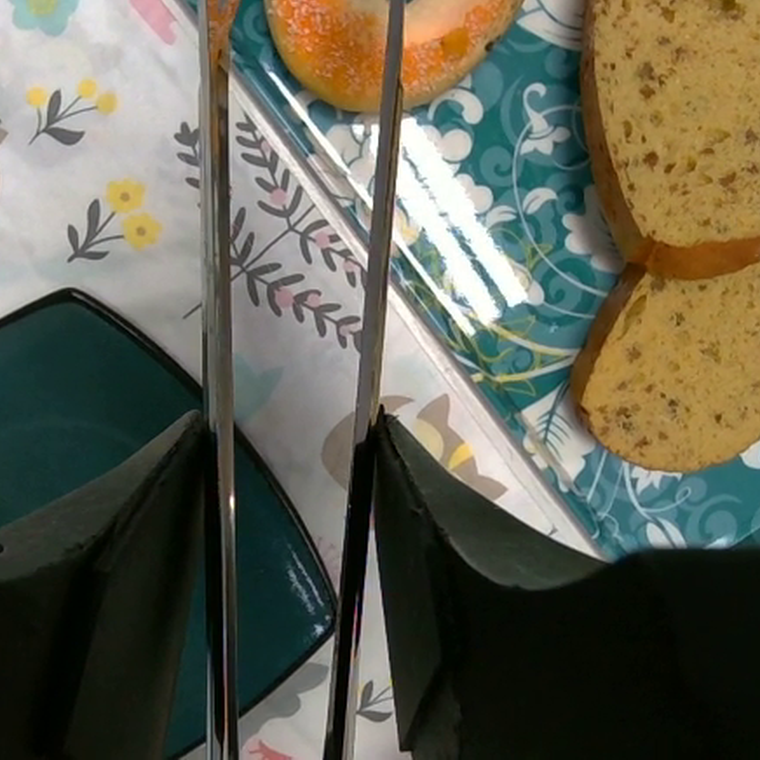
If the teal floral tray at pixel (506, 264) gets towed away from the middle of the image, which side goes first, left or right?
Right.

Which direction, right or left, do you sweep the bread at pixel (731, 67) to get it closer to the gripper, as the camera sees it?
Left.

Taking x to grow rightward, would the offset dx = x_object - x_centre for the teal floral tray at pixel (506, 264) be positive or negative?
Positive.

